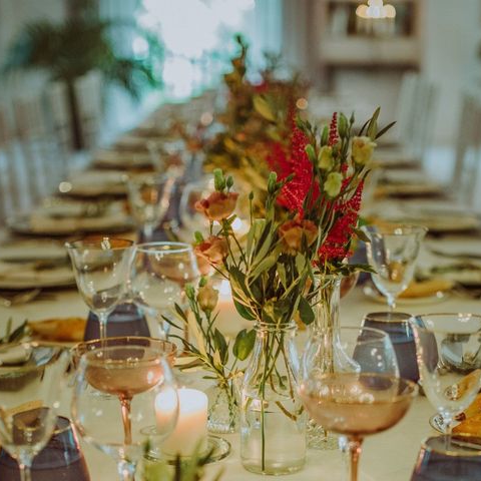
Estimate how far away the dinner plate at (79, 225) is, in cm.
261.9
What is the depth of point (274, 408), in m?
1.14
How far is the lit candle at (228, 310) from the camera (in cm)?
153.2
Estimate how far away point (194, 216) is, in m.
2.18
